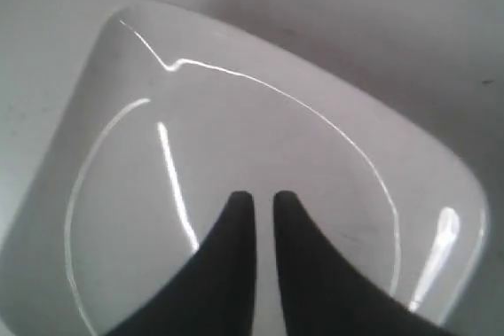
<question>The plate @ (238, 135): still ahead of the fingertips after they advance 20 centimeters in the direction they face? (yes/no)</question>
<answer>No</answer>
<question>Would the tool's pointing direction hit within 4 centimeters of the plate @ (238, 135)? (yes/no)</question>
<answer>Yes</answer>
